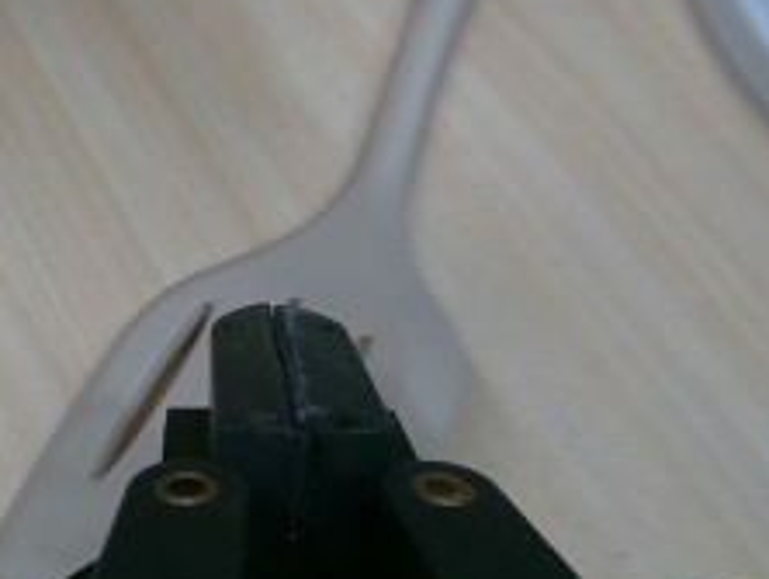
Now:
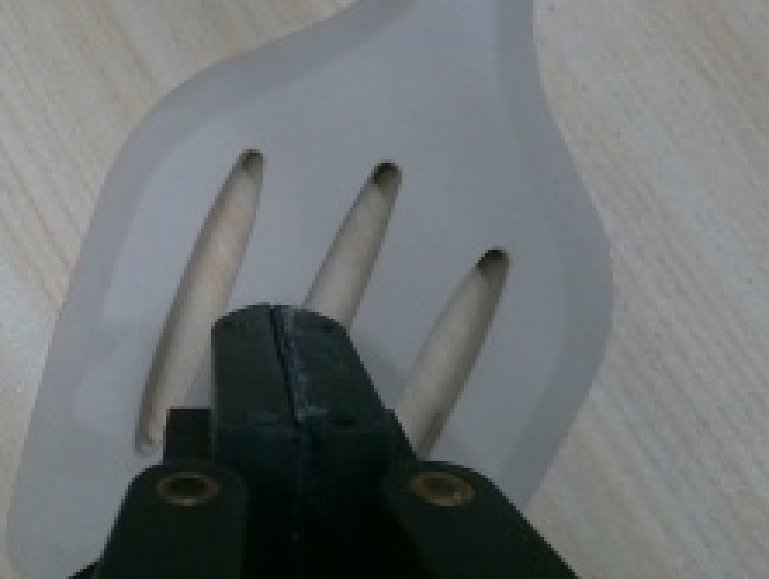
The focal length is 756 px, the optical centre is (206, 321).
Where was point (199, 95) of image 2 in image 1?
[195, 298]
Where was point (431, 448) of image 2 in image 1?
hidden
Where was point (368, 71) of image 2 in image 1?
[305, 286]
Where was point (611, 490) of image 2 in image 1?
hidden
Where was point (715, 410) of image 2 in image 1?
[532, 513]
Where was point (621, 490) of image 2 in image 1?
hidden
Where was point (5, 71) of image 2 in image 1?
[67, 278]
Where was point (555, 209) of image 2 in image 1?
[425, 378]
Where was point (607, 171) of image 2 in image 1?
[458, 354]
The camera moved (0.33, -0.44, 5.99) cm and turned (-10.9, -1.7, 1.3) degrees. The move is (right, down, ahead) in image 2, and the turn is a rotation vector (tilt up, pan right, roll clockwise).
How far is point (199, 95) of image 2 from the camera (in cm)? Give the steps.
Match in image 1: (195, 298)
Lens distortion: small
With the camera's turn undone = (195, 298) rotated by (10.9, 1.7, -1.3) degrees = (215, 151)
Disparity in y = 151 - 95 = 56 px
Pixels from centre = 151 - 321 = -170 px
Depth = (focal length * move down - pixels from centre * move ahead) / disparity = (756 * (-0.44) - (-170) * 5.99) / 56 = (-332.64 - (-1018.3)) / 56 = 685.66 / 56 = 12.2 cm
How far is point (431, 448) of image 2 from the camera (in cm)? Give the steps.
Match in image 1: hidden, so can't triangulate
Estimated depth ≈ 11.3 cm
